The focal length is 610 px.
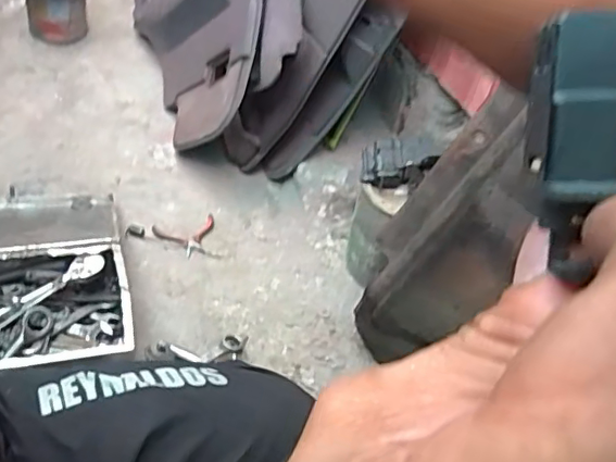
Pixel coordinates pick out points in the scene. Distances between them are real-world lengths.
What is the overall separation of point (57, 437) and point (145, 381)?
93 millimetres

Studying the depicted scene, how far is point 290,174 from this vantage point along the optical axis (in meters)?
1.262

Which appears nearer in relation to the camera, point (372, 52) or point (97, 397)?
point (97, 397)

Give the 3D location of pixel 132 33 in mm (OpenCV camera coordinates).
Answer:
(-518, -578, 1743)

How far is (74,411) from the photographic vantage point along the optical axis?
50.3 centimetres

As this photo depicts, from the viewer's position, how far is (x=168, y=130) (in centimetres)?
140.0

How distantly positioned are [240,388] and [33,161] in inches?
38.00

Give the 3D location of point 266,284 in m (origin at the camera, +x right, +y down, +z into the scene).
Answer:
(-0.078, 0.095, 1.092)

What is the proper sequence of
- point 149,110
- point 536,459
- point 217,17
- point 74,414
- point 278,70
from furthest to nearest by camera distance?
point 149,110
point 217,17
point 278,70
point 74,414
point 536,459

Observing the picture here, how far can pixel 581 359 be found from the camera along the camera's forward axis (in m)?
0.081

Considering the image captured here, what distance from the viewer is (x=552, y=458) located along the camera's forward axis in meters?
0.080

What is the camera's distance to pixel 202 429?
51.6 cm

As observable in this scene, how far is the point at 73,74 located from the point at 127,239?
65.0cm

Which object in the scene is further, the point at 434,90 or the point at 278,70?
the point at 434,90

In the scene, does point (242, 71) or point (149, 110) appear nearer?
point (242, 71)

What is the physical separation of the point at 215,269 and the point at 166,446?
62.6 cm

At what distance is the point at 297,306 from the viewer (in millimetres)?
1072

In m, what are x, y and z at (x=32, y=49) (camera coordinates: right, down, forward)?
(-0.776, -0.512, 1.629)

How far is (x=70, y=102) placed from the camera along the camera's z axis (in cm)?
144.8

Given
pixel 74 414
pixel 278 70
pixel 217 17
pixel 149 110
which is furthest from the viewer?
pixel 149 110

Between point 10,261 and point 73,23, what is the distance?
1.001 m

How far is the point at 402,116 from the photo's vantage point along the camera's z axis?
131.1 centimetres

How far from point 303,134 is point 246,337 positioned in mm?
445
